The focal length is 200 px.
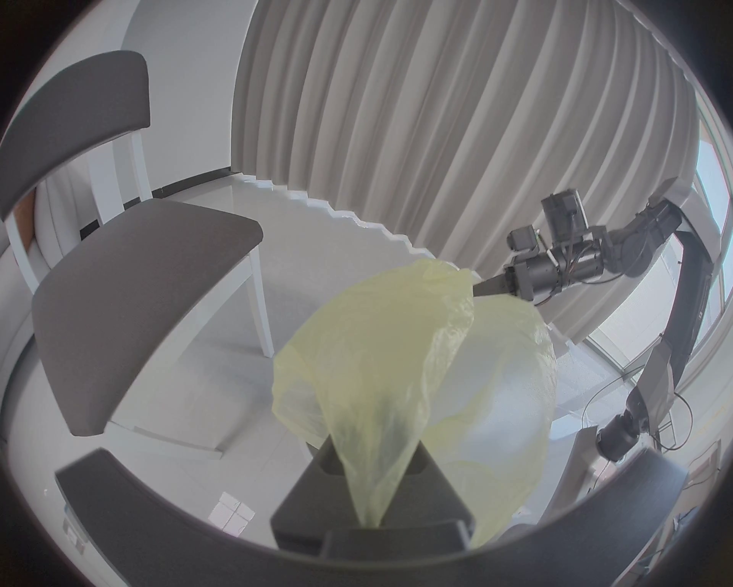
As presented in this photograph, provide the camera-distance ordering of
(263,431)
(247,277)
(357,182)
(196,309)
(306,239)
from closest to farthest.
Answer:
(196,309)
(247,277)
(263,431)
(306,239)
(357,182)

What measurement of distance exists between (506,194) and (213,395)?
156.2cm

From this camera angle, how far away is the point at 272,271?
0.827 meters

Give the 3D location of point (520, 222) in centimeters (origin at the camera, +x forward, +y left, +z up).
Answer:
(95.2, -90.8, 42.5)

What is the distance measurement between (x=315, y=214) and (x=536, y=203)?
1397 millimetres

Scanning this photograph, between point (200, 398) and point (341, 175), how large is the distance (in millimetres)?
1372

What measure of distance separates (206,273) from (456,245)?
133.0 cm

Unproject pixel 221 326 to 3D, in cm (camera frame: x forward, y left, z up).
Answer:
(58.6, 50.2, -11.0)

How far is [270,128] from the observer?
1156mm

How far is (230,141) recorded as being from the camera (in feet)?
4.208

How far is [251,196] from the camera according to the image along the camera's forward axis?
1.285 meters

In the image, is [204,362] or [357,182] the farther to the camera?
[357,182]

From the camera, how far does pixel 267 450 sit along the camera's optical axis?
39.4 cm

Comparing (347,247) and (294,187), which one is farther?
(294,187)

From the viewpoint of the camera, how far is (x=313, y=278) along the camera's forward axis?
87.1 centimetres

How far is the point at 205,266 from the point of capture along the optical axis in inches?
8.10

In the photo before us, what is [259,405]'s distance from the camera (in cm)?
46.7

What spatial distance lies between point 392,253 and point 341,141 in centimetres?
82.6

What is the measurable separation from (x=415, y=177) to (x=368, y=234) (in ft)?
1.540

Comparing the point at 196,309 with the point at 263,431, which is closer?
the point at 196,309

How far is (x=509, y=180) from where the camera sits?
0.863 m

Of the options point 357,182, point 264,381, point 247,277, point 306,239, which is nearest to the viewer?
point 247,277

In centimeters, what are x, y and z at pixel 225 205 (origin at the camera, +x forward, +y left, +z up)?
(110.9, 97.6, 60.9)
